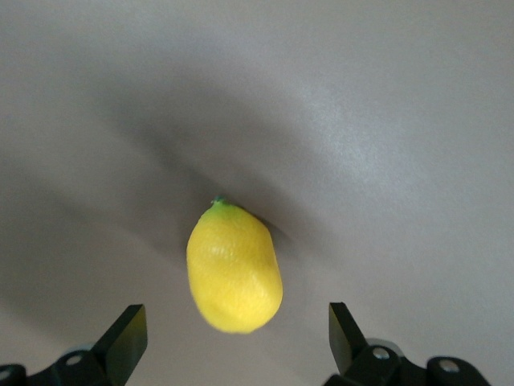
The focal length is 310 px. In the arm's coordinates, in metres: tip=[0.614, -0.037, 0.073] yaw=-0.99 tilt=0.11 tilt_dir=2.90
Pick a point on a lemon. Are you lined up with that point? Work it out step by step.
Lemon: at (235, 269)
Where the gripper would land: (243, 286)
Error right in the picture ≈ -0.004 m
Error up in the picture ≈ 0.010 m
Picture right, in the arm's axes = (cos(yaw), sin(yaw)) = (cos(-0.99), sin(-0.99)) = (0.549, -0.836)
Picture up, in the arm's axes = (-sin(yaw), cos(yaw)) = (0.836, 0.549)
Move = error right × picture right + error up × picture up = -0.004 × (0.549, -0.836) + 0.010 × (0.836, 0.549) = (0.006, 0.009) m
Target = tip + move = (0.614, -0.037) + (0.006, 0.009) = (0.620, -0.028) m
Length of the move = √(0.006² + 0.009²) = 0.011 m
Lined up (within 0.02 m)? 0.011 < 0.02, so yes
